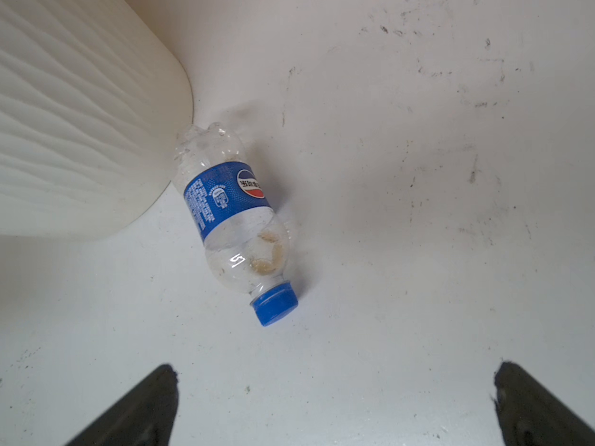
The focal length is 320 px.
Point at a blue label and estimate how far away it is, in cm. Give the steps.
Pixel: (226, 191)
Endpoints: (191, 212), (255, 178)
Size in pixels = √((255 − 191)² + (212 − 178)²) = 72 px
Real size ≈ 5.3 cm
Distance = focal length × real size / size in pixels = 320 × 5.3 / 72 = 23.6 cm
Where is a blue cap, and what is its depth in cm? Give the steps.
Pixel: (276, 302)
Endpoints: (256, 314), (294, 293)
Size in pixels = √((294 − 256)² + (314 − 293)²) = 43 px
Real size ≈ 2.9 cm
Distance = focal length × real size / size in pixels = 320 × 2.9 / 43 = 21.6 cm
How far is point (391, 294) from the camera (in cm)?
24.2
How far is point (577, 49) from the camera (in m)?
0.256
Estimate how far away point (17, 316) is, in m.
0.329
